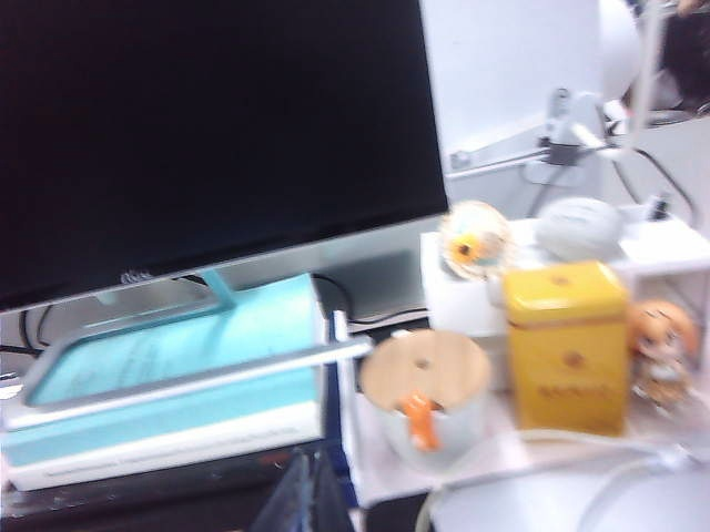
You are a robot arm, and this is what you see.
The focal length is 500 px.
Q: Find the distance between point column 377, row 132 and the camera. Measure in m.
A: 0.400 m
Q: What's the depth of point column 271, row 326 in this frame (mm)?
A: 478 mm
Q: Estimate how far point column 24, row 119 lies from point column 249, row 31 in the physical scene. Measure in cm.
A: 17.5 cm
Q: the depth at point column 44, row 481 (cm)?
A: 40.6 cm
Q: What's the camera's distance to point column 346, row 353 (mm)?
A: 416 mm
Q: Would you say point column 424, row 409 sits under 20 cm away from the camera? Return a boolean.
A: false
